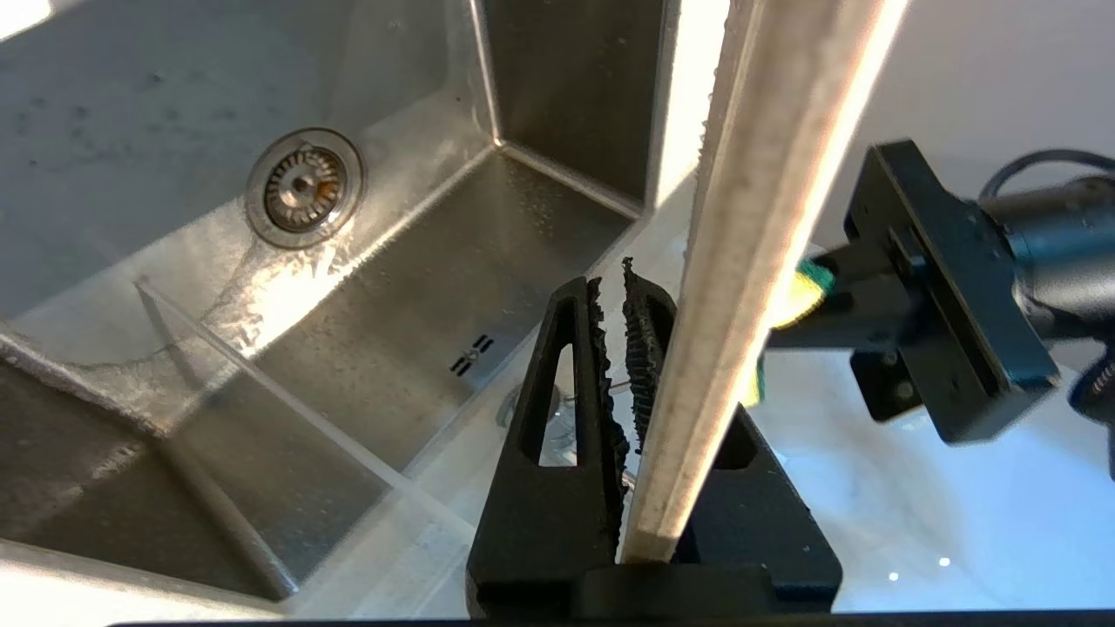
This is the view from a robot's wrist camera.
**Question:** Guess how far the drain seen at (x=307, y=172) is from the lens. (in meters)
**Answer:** Looks like 0.499 m.

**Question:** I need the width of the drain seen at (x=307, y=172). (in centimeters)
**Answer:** Approximately 10.5 cm.

